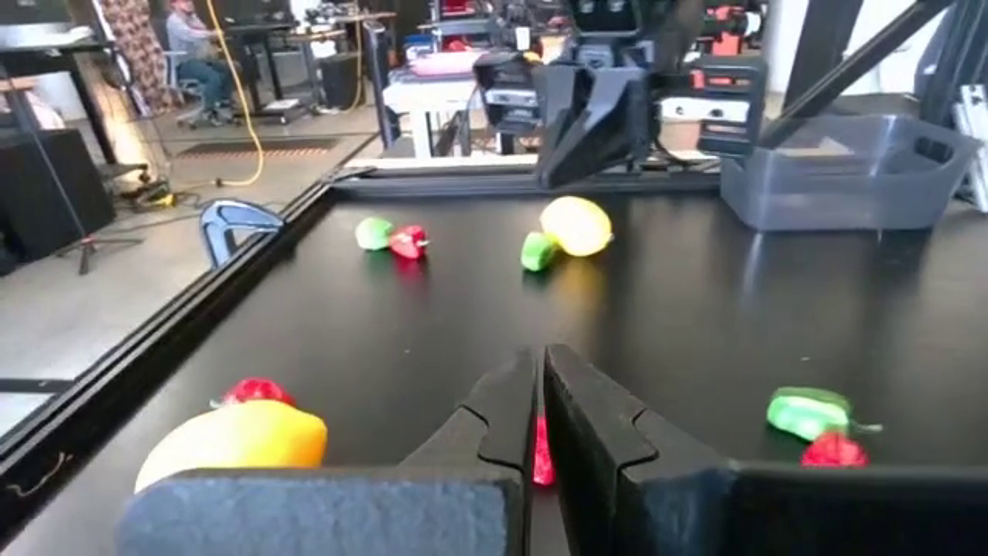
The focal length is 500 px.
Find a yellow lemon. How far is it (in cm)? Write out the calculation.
Position in the image: (575, 221)
Edge pixels: (553, 201), (601, 249)
Size in pixels = sqrt((601 - 553)**2 + (249 - 201)**2) = 68 px
Physical size ~ 6.3 cm
Distance from the camera = focal length * physical size / size in pixels = 500 * 6.3 / 68 = 46.3 cm
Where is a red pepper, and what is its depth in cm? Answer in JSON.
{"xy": [835, 450], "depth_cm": 23.0}
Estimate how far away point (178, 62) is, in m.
4.19
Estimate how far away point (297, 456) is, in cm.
23.0
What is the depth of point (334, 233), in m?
0.55
